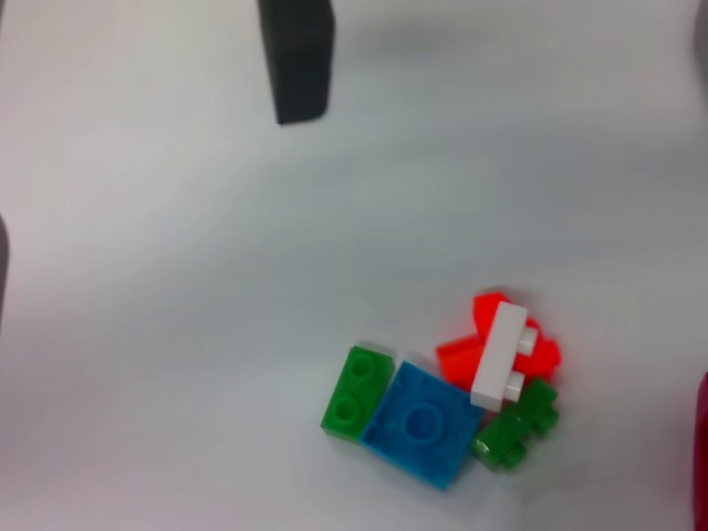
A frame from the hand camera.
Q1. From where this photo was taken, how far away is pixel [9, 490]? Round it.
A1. approximately 24 cm

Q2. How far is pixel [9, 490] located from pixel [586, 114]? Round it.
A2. approximately 26 cm

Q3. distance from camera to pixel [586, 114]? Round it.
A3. approximately 27 cm

